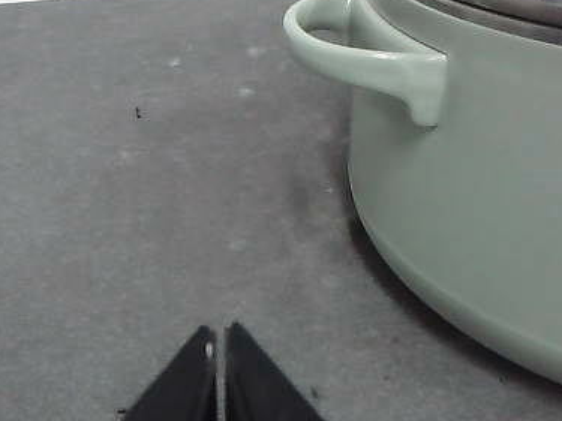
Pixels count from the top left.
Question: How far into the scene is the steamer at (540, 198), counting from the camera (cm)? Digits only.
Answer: 20.9

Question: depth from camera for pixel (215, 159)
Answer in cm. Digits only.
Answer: 41.0

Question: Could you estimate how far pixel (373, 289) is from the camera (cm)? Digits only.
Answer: 31.2

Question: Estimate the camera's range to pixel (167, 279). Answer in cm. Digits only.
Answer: 32.2

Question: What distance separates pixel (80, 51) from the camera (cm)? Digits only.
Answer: 56.9

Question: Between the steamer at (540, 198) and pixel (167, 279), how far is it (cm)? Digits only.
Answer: 17.7

